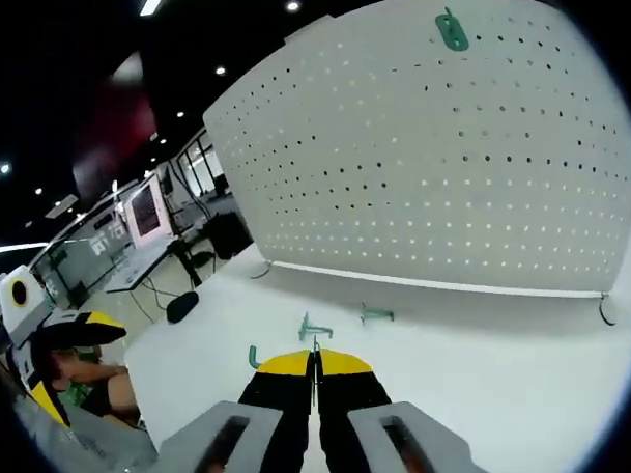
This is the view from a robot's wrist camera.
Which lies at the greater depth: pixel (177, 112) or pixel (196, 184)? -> pixel (196, 184)
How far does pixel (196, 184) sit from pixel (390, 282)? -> approx. 6378 millimetres
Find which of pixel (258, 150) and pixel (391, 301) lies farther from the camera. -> pixel (258, 150)
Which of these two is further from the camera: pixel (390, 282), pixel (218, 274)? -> pixel (218, 274)
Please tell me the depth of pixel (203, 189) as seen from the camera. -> approx. 5463 millimetres
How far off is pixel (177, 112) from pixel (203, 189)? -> approx. 2439 millimetres
